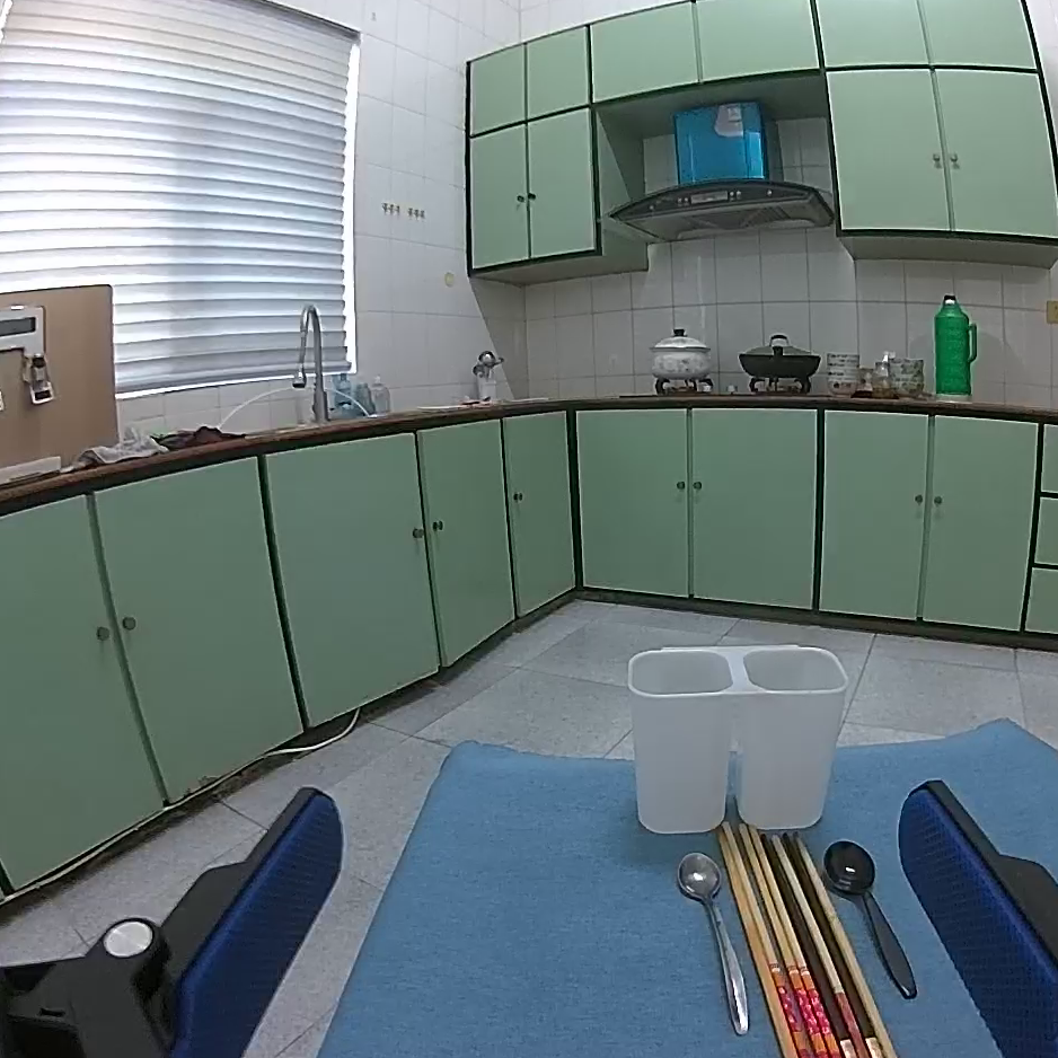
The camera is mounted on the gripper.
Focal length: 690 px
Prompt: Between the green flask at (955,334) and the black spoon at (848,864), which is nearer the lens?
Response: The black spoon

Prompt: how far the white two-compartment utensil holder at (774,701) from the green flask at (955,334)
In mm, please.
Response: 1941mm

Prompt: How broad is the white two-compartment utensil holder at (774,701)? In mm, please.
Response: 143mm

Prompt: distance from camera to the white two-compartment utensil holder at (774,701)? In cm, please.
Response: 45.3cm

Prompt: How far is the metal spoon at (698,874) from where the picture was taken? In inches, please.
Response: 17.3in

